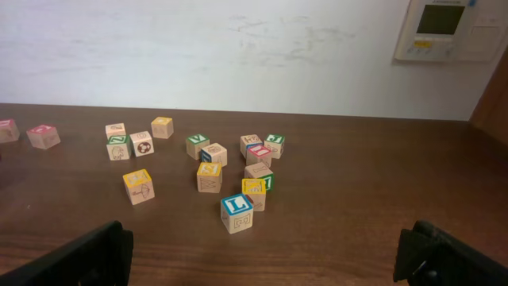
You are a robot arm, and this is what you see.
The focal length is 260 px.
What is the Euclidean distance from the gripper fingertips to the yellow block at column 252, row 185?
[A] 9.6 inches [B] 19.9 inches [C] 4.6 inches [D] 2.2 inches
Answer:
A
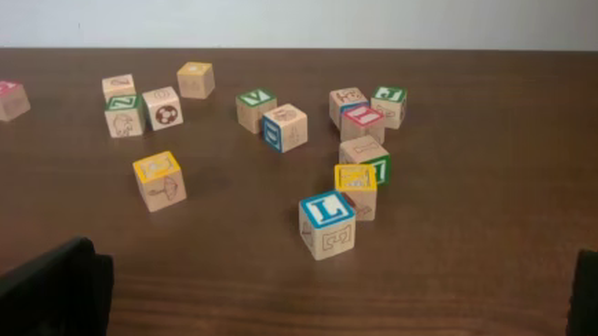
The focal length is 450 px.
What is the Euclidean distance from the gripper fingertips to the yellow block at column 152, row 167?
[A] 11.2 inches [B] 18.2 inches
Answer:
A
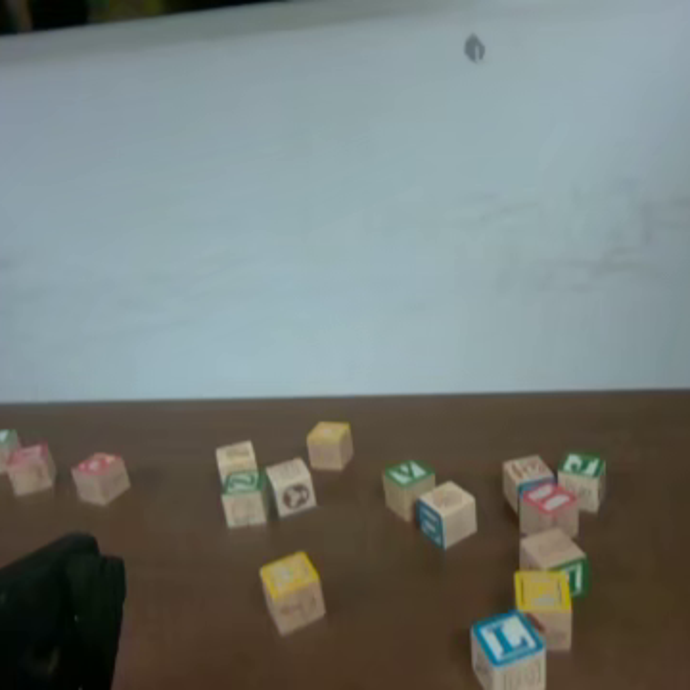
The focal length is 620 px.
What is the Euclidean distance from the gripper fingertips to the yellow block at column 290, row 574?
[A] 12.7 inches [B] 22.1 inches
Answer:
A
